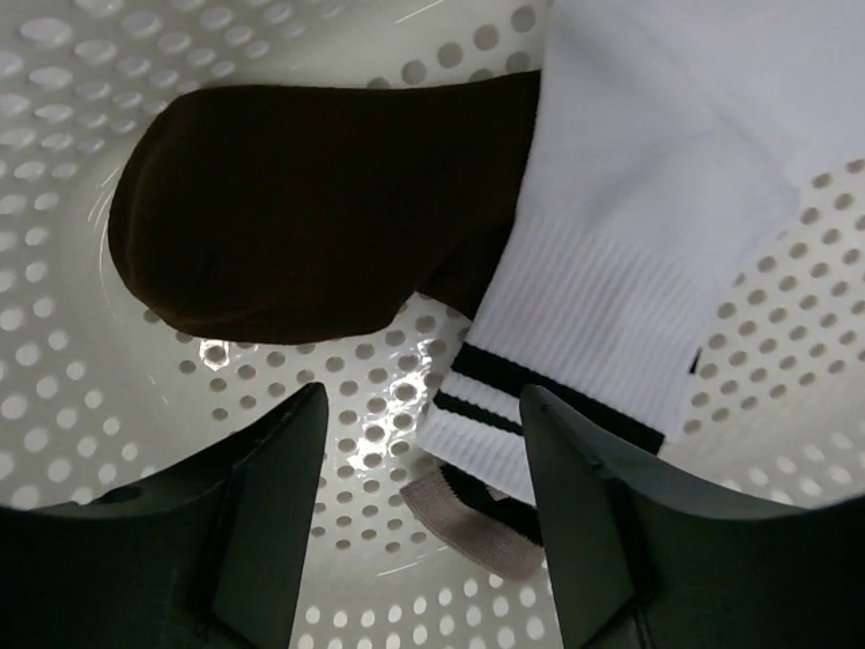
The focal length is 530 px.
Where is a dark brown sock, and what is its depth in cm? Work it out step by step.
Location: (296, 215)
Opposite edges: (109, 222), (514, 203)
Size in pixels = sqrt((514 - 109)**2 + (222 - 203)**2) = 405 px
Actual size ~ 12.4 cm
Distance = focal length * actual size / size in pixels = 530 * 12.4 / 405 = 16.2 cm
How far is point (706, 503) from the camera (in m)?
0.065
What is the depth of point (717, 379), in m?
0.199
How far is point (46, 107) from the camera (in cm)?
11.8
